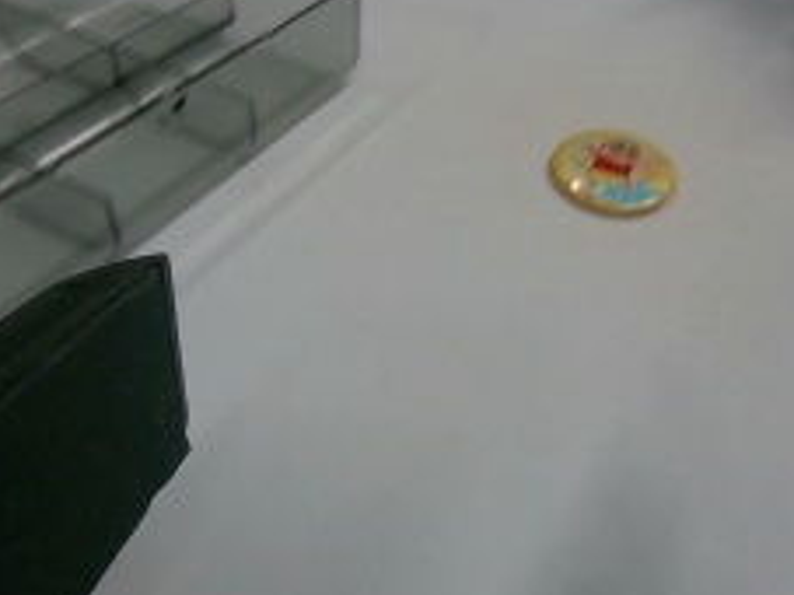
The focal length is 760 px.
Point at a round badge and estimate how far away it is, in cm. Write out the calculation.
Pixel: (613, 173)
Edges: (557, 153), (670, 191)
Size in the image = √((670 − 557)² + (191 − 153)²) = 119 px
Actual size ≈ 4.2 cm
Distance from the camera = focal length × actual size ÷ size in the image = 760 × 4.2 ÷ 119 = 26.8 cm
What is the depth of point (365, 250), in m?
0.236
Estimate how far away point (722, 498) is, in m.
0.186
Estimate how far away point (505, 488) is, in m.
0.183
